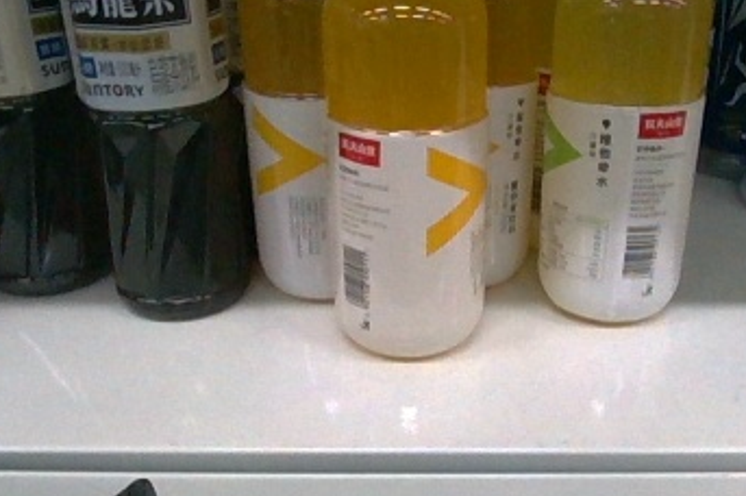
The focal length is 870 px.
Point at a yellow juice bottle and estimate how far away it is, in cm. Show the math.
Location: (405, 5)
Edge pixels: (330, 116), (484, 113)
Size in the image = √((484 - 330)² + (116 - 113)²) = 154 px
Actual size ≈ 5.9 cm
Depth = focal length · actual size / size in the image = 870 · 5.9 / 154 = 33.3 cm
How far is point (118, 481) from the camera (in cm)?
32.2
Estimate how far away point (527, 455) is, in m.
0.33
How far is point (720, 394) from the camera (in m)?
0.35
